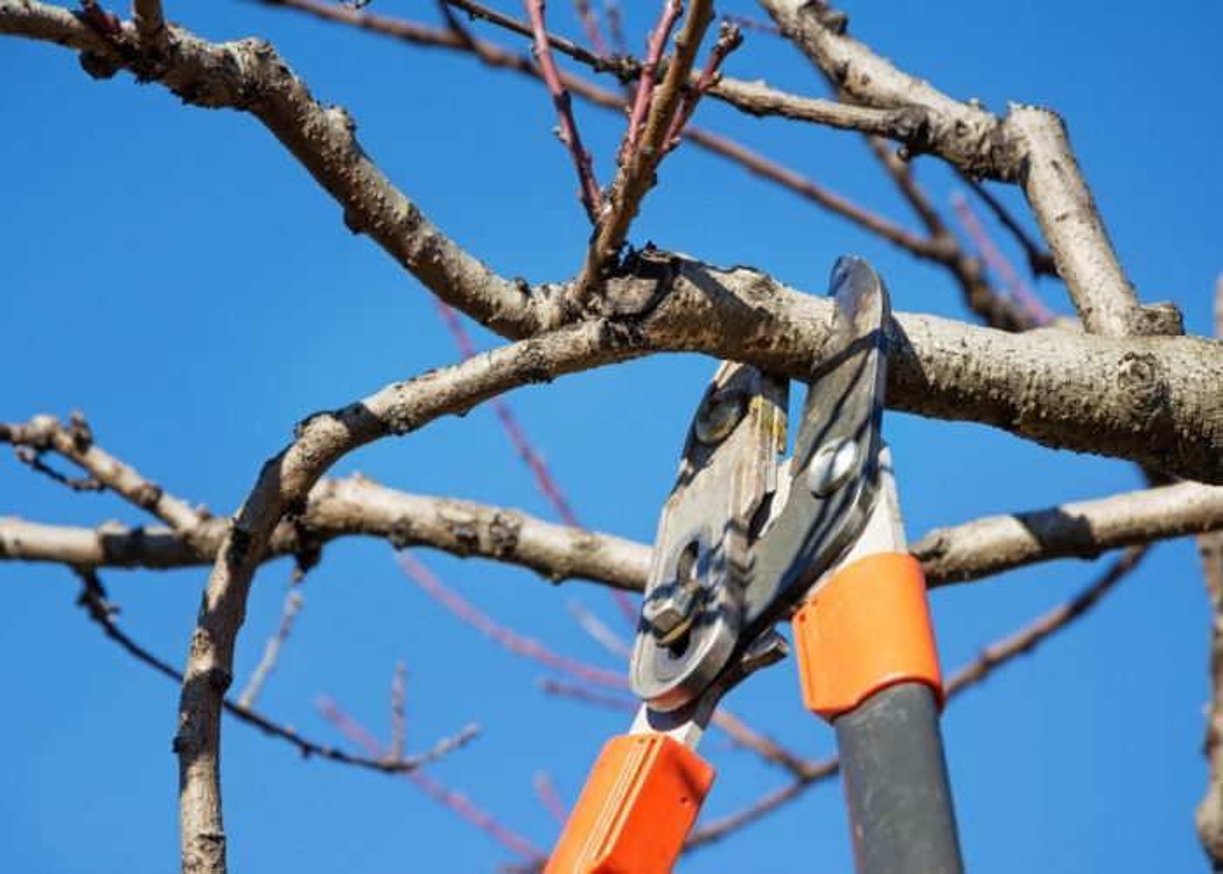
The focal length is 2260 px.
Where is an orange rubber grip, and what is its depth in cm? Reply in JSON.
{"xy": [865, 635], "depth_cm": 55.0}
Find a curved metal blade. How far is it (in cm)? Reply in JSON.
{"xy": [823, 453], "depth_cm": 59.4}
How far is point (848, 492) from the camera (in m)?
0.578
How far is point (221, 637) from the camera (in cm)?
57.3
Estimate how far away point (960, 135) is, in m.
0.799
